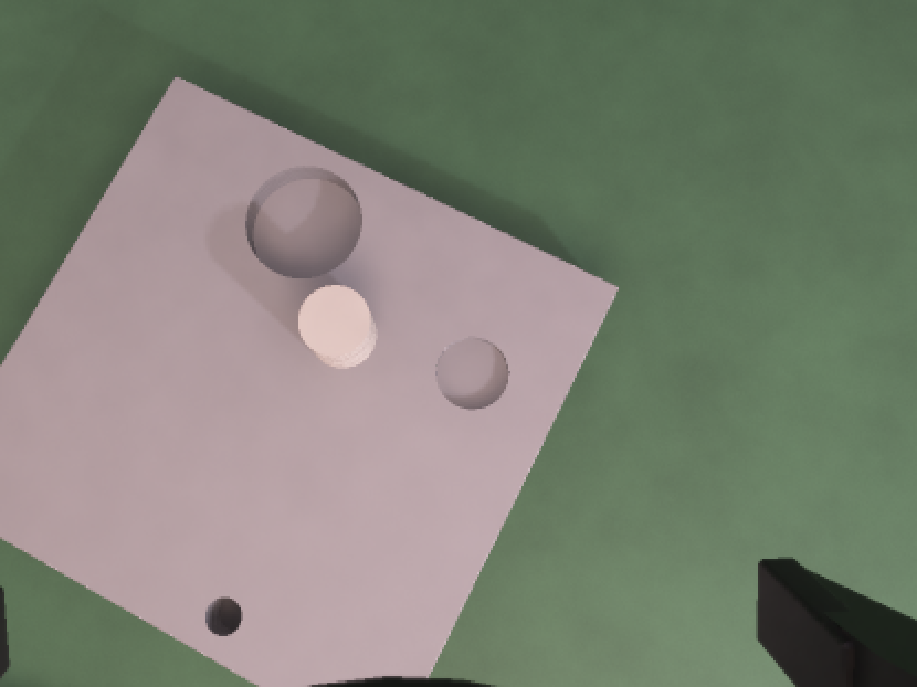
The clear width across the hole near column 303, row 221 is 0.049 metres.
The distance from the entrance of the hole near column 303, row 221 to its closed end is 0.015 metres.
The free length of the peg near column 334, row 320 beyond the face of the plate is 0.029 metres.
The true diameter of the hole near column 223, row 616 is 0.014 metres.
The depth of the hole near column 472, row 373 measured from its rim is 0.005 metres.
